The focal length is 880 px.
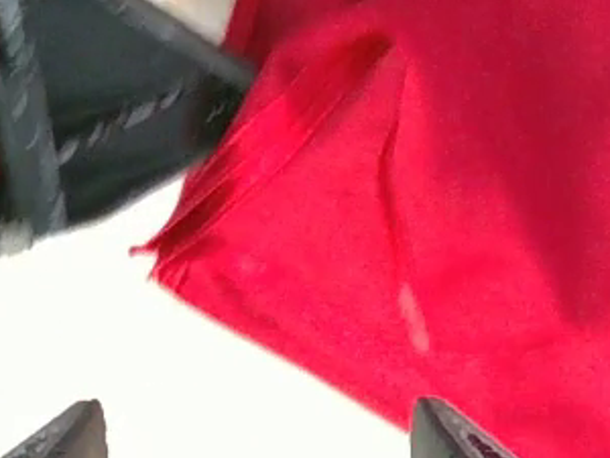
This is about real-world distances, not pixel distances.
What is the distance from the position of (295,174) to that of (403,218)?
45 mm

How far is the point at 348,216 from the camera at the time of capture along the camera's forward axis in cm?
27.7

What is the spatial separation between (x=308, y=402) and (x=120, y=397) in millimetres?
84

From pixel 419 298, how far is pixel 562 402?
0.055 metres

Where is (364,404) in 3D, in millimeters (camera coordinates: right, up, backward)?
(20, -59, -296)

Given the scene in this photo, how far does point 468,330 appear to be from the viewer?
0.260 metres

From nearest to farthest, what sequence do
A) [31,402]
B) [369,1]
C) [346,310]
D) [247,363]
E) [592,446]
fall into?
[369,1], [592,446], [346,310], [247,363], [31,402]

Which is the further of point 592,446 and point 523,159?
point 592,446

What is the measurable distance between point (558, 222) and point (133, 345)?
0.552ft

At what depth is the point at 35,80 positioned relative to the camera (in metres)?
0.197

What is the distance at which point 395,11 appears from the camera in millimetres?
234

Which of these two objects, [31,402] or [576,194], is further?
[31,402]

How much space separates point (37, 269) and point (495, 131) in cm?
19.0

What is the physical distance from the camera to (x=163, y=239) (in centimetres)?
30.5

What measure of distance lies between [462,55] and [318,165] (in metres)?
0.058

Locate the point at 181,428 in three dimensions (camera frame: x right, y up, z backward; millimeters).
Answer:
(-48, -78, -337)

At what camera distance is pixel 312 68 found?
0.238 metres

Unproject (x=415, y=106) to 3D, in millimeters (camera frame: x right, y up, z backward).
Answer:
(30, 32, -240)

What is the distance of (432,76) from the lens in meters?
0.239

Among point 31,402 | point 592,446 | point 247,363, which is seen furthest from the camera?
point 31,402

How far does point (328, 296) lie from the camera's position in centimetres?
29.0

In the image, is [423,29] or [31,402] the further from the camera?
[31,402]

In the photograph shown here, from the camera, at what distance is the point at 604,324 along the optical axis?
0.253 m
